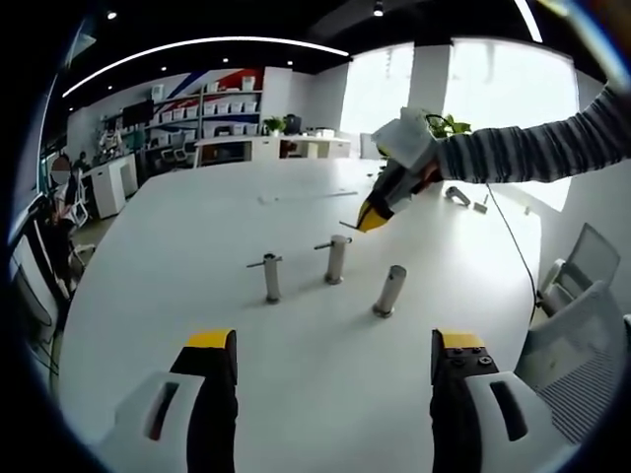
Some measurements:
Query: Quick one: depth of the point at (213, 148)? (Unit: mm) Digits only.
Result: 3752
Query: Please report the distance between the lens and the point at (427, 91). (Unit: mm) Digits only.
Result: 2089
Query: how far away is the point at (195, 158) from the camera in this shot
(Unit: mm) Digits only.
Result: 2346
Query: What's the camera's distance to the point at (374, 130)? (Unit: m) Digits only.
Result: 3.309
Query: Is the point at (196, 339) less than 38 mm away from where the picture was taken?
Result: Nope.
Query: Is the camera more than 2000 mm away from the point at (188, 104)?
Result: Yep.
